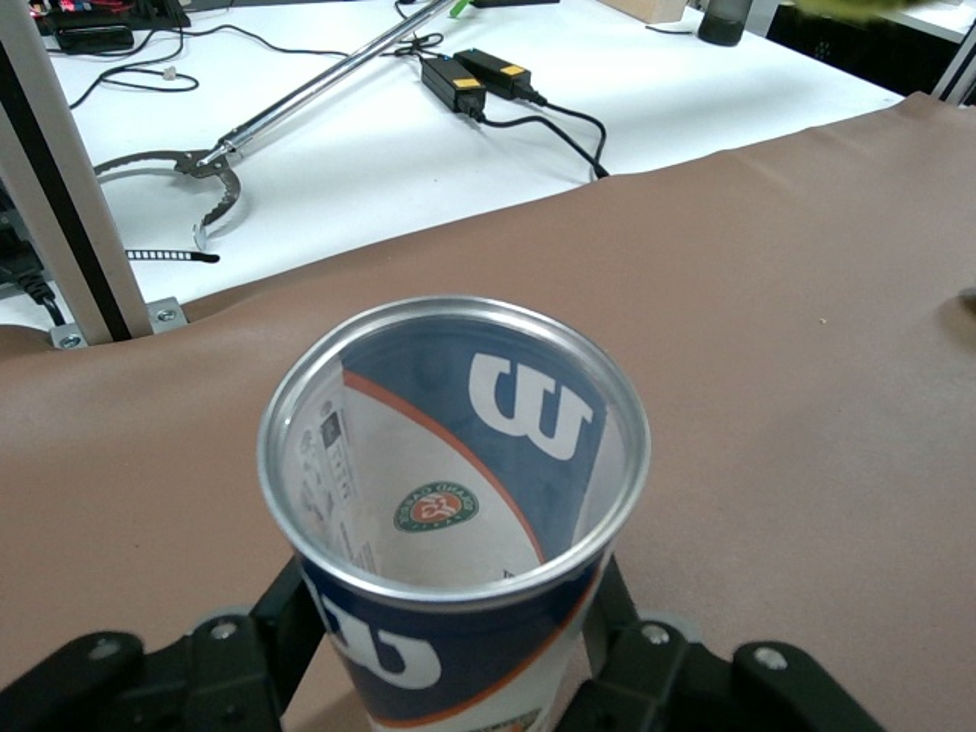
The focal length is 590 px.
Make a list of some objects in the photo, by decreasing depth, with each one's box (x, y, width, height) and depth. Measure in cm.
black cable: [381, 0, 63, 58]; 85.6 cm
black power adapter: [453, 49, 91, 55]; 75.8 cm
black power adapter: [44, 11, 90, 42]; 71.6 cm
black power adapter: [421, 56, 65, 61]; 71.3 cm
metal grabber tool: [95, 0, 363, 252]; 54.5 cm

